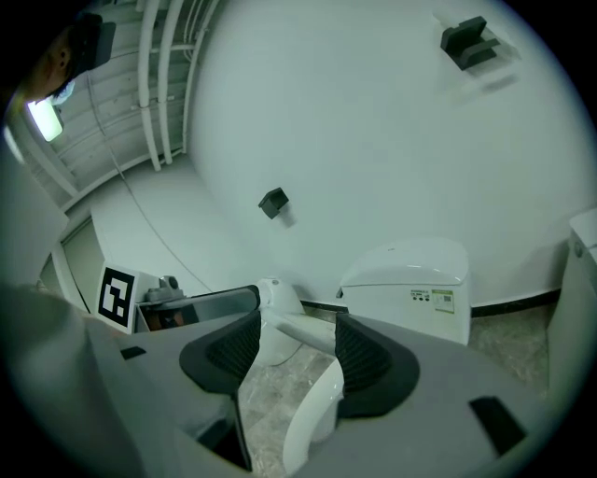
depth of pixel (294, 311) = 106.0 centimeters.
distant one of pixel (340, 200), pixel (275, 224) = Pixel (275, 224).
distance from camera to pixel (270, 153) = 73.3 centimeters.
pixel (326, 178) depth = 62.4 centimeters.
